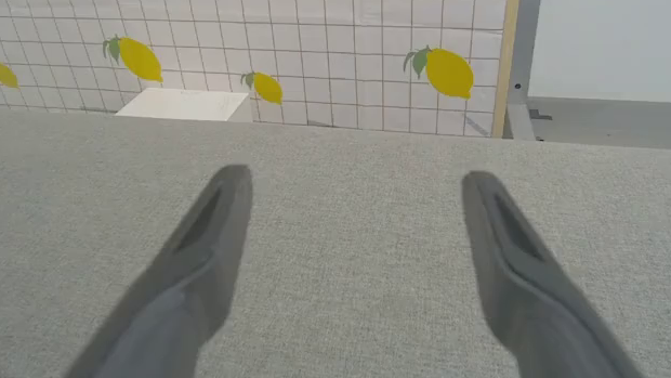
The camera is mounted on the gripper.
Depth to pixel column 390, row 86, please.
roughly 93.4 cm
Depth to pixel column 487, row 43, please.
roughly 85.2 cm
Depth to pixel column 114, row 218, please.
roughly 35.5 cm
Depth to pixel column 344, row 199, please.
roughly 36.2 cm
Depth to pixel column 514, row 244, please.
roughly 9.1 cm
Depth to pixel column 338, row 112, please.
roughly 98.7 cm
